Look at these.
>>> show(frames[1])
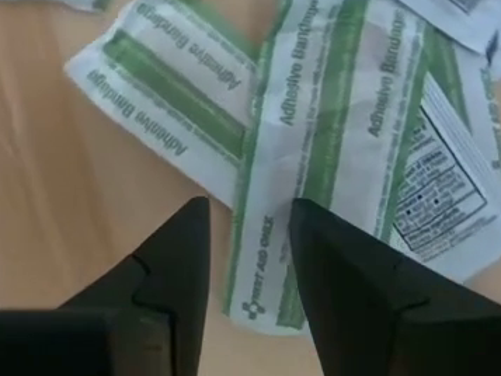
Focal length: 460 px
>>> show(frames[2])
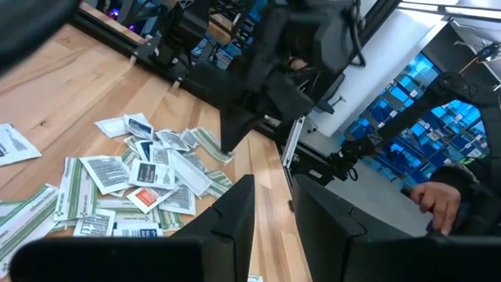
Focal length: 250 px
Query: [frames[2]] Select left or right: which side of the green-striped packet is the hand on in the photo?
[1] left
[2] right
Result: 2
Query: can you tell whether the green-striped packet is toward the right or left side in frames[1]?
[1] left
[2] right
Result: 1
